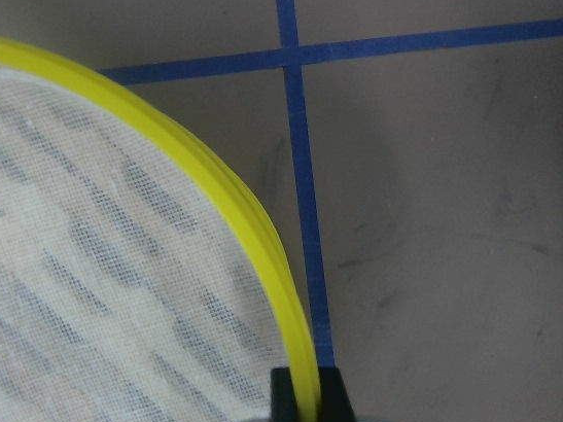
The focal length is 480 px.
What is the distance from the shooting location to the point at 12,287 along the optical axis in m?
0.159

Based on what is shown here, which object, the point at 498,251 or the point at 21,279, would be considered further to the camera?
the point at 498,251

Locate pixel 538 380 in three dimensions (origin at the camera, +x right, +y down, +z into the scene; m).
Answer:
(0.149, 0.098, 0.275)

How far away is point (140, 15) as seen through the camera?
0.261m

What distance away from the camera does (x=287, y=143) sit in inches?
10.47

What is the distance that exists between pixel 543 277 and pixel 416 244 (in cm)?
7.7

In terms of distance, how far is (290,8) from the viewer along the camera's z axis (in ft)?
0.872

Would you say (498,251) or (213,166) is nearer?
(213,166)

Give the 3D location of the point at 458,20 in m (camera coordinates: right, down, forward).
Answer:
(0.100, -0.108, 0.271)

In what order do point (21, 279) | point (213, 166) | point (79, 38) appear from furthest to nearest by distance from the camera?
point (79, 38) > point (21, 279) > point (213, 166)

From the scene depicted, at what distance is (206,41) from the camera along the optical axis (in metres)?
0.263

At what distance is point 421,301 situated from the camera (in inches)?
10.67

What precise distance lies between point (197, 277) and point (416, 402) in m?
0.177

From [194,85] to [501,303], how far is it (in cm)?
21.3

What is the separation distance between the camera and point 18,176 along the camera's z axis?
0.156 meters

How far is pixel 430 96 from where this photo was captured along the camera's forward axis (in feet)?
0.888

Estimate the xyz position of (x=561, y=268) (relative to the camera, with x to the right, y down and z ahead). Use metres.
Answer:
(0.161, 0.033, 0.275)

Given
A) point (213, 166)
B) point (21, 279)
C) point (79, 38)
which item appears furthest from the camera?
point (79, 38)

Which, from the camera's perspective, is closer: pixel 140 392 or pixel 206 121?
pixel 140 392

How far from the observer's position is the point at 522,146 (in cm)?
27.4

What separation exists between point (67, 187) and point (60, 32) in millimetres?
145

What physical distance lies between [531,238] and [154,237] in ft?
0.720

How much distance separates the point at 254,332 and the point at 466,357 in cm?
16.7
